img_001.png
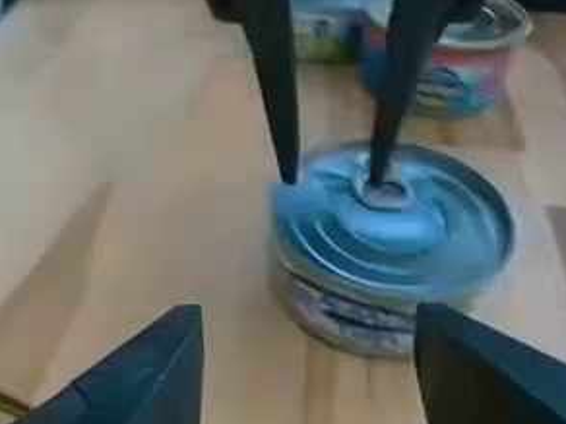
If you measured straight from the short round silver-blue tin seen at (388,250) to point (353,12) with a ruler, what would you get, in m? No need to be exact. 0.20
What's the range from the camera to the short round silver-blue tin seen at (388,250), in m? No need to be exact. 0.21
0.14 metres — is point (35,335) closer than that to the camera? No
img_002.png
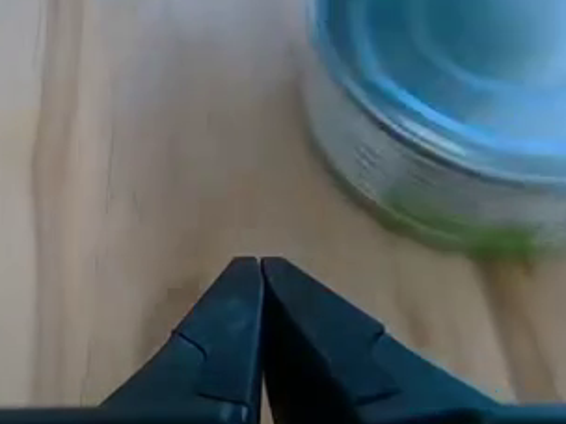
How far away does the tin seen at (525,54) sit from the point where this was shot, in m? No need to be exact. 0.13
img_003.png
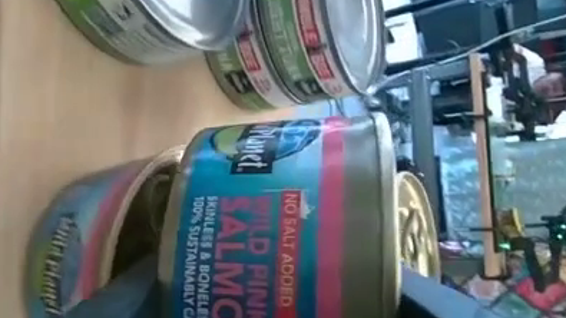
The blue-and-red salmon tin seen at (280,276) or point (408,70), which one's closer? blue-and-red salmon tin seen at (280,276)
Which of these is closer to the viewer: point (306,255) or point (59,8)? point (306,255)
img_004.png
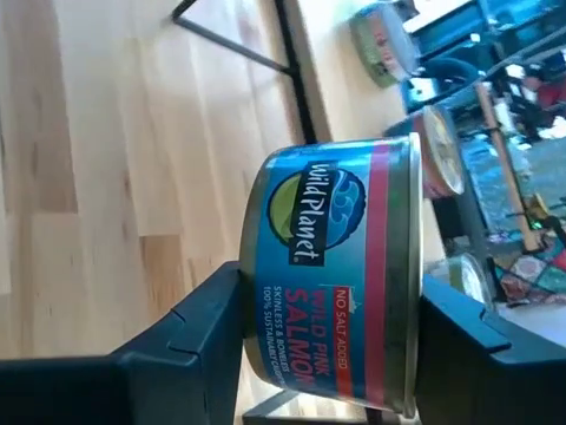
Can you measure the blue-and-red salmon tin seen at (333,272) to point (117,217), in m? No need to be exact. 0.25
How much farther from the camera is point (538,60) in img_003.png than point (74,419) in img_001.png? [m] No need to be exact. 3.44
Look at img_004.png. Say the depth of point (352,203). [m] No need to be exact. 0.09
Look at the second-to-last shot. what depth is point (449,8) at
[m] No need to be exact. 3.44
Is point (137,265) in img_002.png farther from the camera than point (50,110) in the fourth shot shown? No
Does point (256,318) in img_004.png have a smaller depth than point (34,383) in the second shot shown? Yes
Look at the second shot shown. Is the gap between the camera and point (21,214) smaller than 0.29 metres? Yes
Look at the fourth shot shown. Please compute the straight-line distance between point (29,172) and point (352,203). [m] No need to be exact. 0.25
